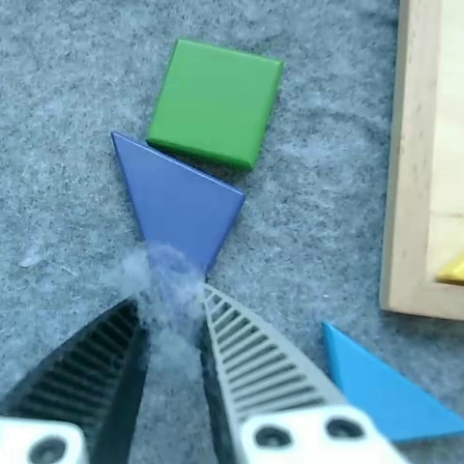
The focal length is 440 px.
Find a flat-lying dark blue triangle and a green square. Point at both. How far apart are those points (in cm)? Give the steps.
Flat-lying dark blue triangle: at (187, 210), depth ≈ 13.0 cm
Green square: at (217, 96), depth ≈ 13.3 cm
Offset in the image plane ≈ 3.6 cm
Depth offset = 13.3 − 13.0 = 0.3 cm
Distance = √(offset in the image plane² + depth offset²) = √(3.6² + 0.3²) = 3.6 cm
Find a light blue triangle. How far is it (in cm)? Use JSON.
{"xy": [406, 413], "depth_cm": 11.6}
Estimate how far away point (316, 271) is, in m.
0.132
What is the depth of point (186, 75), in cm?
13.5
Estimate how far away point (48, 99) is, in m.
0.149
